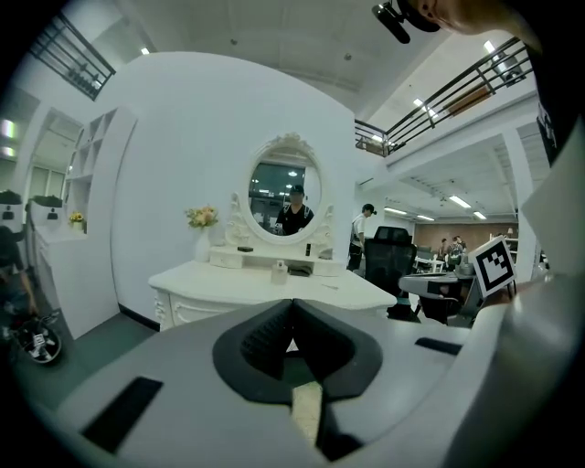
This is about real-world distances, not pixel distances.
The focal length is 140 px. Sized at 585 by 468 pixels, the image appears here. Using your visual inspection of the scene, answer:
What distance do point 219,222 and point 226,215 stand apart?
0.059 meters

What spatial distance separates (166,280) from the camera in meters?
0.413

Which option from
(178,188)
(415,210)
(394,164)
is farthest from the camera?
(415,210)

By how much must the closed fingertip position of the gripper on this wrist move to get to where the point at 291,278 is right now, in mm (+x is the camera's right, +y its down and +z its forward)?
(-11, 174, 553)

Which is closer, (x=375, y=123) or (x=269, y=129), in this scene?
(x=269, y=129)

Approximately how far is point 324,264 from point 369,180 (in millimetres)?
3599

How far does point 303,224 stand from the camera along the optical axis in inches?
34.18

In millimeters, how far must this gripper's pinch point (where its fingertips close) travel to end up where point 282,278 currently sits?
493

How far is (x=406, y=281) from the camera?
0.621 ft

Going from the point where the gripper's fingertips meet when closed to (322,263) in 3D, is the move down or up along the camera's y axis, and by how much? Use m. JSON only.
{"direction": "down", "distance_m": 0.120}

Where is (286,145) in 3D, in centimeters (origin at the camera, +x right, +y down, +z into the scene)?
(-3.4, -56.1, 81.0)

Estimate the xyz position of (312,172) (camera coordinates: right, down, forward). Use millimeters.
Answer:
(134, -396, 864)

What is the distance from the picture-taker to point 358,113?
145.44 inches

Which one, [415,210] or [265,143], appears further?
[415,210]

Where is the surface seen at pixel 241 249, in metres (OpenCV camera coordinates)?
(-0.275, 0.097, 0.733)

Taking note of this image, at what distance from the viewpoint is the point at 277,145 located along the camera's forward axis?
0.795 m

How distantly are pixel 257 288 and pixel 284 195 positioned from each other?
1.916ft

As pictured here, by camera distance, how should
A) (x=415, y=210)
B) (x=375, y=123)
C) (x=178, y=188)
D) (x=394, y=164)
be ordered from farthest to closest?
(x=415, y=210) > (x=375, y=123) > (x=394, y=164) > (x=178, y=188)

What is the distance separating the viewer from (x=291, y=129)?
803 millimetres

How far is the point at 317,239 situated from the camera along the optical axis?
33.20 inches

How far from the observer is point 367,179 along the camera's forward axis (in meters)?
3.288

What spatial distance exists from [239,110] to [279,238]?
3.098ft

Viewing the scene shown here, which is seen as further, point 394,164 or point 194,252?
point 394,164

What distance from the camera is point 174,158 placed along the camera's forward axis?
71.8 cm

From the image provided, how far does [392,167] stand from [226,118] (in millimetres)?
3250

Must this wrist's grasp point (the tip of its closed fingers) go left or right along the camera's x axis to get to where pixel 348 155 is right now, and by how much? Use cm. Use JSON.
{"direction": "right", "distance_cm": 39.9}

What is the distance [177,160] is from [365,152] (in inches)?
128.69
